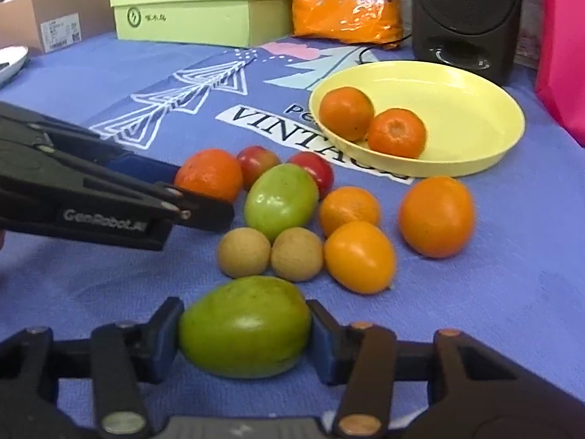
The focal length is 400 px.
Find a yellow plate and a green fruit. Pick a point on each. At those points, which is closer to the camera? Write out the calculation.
Yellow plate: pixel (472, 119), depth ≈ 30.1 cm
Green fruit: pixel (250, 327), depth ≈ 11.5 cm
Comparison: 11.5 < 30.1
Closer: green fruit
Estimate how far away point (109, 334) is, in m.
0.090
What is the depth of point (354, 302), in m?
0.180
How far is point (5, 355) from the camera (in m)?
0.073
